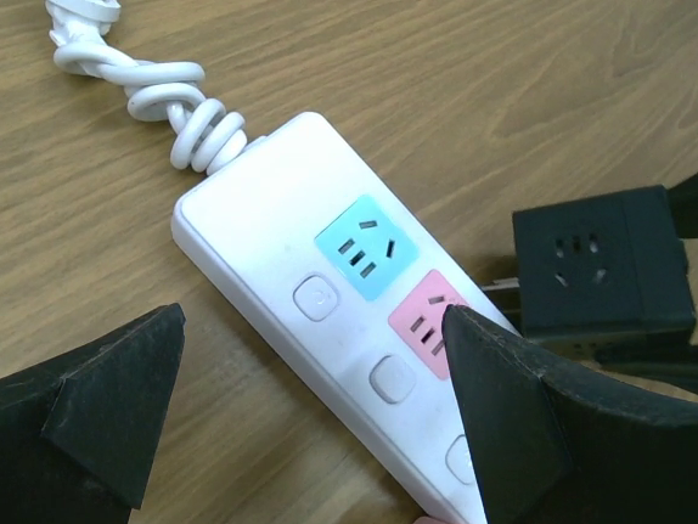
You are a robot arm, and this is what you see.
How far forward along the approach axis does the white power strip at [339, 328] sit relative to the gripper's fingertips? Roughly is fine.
1 cm
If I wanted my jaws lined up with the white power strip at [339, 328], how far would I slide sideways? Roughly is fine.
1 cm right
